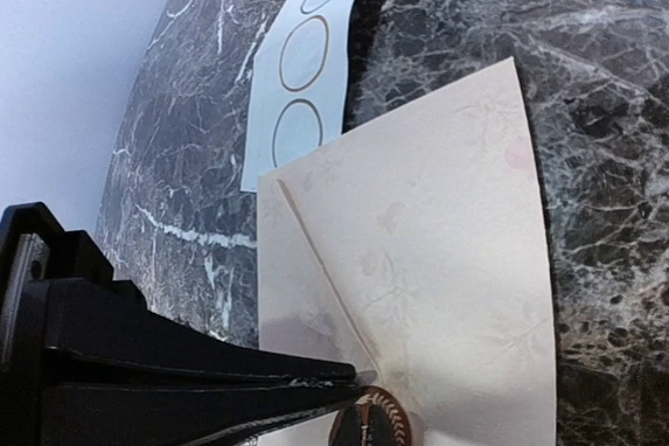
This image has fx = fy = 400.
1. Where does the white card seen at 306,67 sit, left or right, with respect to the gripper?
left
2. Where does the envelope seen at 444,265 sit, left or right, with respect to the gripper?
right
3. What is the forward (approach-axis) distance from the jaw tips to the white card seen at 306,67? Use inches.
~3.6 inches
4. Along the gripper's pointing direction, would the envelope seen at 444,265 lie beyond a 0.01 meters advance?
yep
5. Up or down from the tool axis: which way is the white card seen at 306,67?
up
